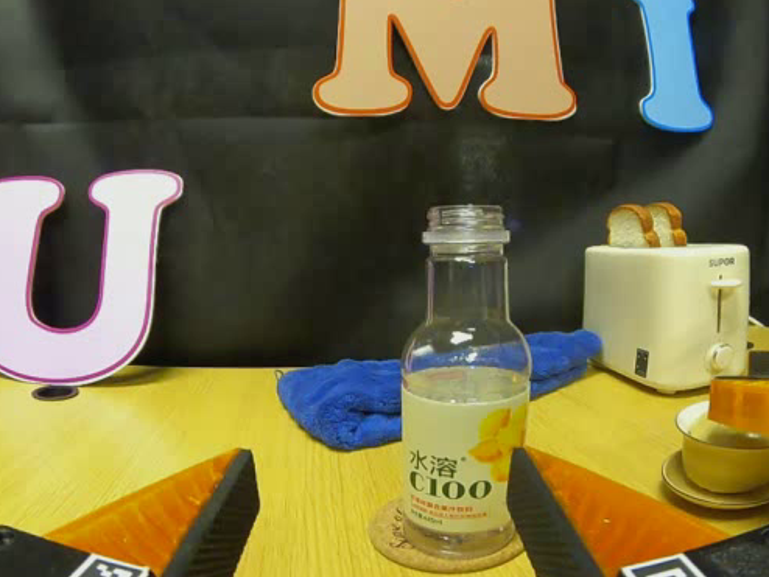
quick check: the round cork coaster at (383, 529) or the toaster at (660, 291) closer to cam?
the round cork coaster
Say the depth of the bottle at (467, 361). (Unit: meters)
0.198 meters
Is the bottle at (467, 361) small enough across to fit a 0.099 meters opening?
yes
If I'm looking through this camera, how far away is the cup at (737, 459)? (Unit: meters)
0.189 meters
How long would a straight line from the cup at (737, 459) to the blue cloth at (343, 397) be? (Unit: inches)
11.4 inches
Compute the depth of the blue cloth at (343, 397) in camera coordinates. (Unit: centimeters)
38.0 centimeters
